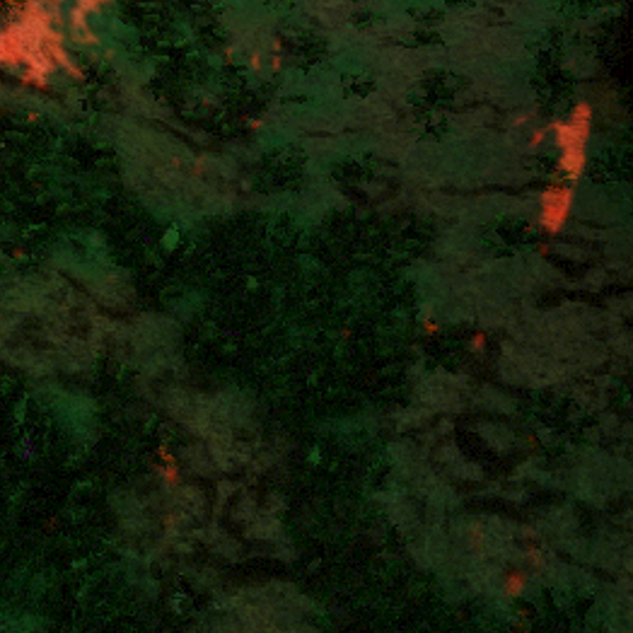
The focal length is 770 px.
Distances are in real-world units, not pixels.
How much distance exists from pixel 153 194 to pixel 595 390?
6.07 metres

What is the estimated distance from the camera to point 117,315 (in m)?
8.89

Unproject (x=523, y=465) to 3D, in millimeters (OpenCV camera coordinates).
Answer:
(2170, 1467, 8295)

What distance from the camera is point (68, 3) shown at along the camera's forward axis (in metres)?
11.1

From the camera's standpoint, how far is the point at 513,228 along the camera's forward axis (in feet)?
33.7

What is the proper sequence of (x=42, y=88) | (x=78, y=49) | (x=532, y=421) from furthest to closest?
(x=78, y=49) → (x=42, y=88) → (x=532, y=421)

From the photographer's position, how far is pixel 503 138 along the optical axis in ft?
38.1

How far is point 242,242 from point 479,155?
12.6 ft

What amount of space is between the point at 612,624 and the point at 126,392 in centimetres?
502

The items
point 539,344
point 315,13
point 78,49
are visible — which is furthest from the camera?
point 315,13

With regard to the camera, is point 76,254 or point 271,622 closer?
point 271,622

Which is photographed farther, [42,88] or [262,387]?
[42,88]

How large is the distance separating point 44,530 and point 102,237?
3.64 meters

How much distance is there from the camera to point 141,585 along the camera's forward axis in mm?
7096

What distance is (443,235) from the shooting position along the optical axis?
1040 centimetres

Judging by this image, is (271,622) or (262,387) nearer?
(271,622)

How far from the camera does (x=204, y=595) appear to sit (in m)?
7.15

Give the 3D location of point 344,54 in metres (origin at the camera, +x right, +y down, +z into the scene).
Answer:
(0.51, -4.77, 13.37)

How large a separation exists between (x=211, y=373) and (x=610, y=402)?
444cm

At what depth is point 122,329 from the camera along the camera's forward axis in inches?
346

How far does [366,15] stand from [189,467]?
9.53m

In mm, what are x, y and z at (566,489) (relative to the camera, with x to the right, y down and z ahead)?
(2555, 1673, 8100)

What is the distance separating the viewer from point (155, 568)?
7.22 metres
